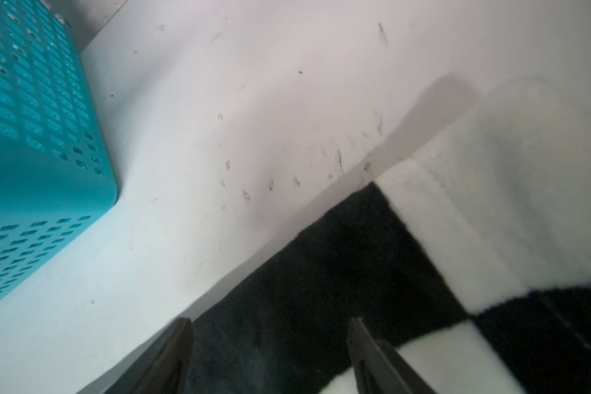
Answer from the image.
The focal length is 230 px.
Prompt: Turn this picture through a half turn: is the teal basket at (x=14, y=123) then on the right or left of it?
Response: right

Prompt: Once the photo is flipped left to right, which side of the frame holds the teal basket at (x=14, y=123), right or left?
Response: right

